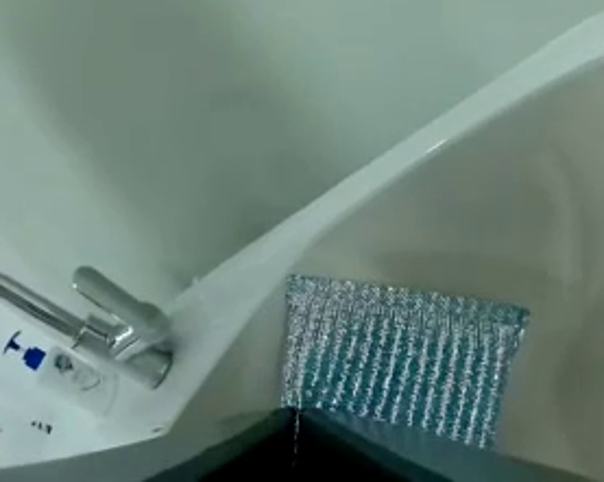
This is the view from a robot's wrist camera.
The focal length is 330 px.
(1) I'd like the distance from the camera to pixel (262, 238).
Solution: Close to 28.7 cm.
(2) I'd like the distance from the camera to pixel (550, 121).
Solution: Close to 16.0 cm.
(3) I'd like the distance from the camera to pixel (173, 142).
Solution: Close to 37.5 cm.
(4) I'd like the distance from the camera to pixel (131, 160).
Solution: Close to 39.8 cm.
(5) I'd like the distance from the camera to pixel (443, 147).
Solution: Close to 19.5 cm.
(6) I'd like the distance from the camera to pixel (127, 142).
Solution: Close to 38.1 cm.
